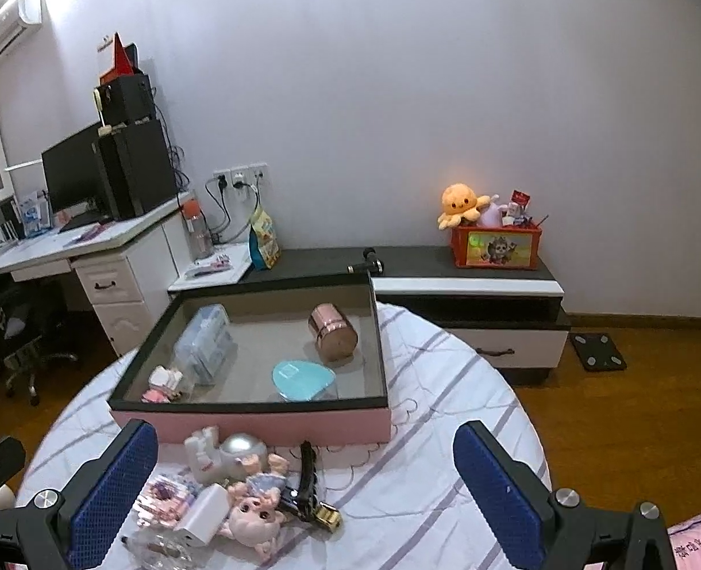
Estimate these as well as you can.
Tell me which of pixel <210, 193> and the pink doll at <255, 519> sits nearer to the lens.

the pink doll at <255, 519>

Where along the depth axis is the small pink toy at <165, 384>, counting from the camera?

about 34.1 cm

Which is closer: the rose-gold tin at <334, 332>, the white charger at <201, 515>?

the white charger

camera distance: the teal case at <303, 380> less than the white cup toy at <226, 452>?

no

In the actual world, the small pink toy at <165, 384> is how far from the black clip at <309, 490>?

about 21.2 cm

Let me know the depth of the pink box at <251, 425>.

about 28.7 cm

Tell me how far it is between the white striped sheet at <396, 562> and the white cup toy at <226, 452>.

about 16.4 cm

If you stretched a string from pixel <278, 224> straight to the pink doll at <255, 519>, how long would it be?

about 138.2 cm

